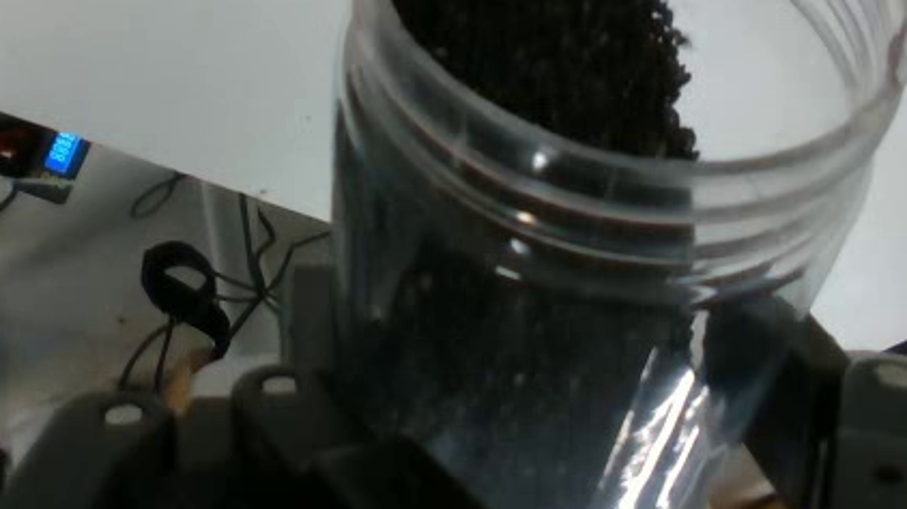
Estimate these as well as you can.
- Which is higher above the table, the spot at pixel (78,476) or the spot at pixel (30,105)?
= spot at pixel (78,476)
